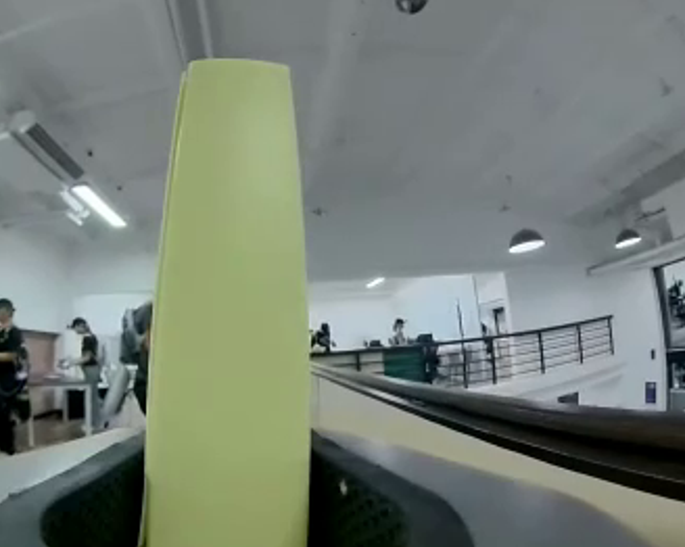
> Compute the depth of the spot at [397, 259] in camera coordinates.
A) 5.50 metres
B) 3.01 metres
A)
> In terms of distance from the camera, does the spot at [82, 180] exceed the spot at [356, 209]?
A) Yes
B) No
B)
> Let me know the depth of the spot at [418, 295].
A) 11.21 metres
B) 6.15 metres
B)
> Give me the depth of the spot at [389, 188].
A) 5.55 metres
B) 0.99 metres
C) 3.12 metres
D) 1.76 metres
A)
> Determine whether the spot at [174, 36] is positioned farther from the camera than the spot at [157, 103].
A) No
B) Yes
A)
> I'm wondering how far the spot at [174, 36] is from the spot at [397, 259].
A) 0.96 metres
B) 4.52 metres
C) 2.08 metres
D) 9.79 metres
B)
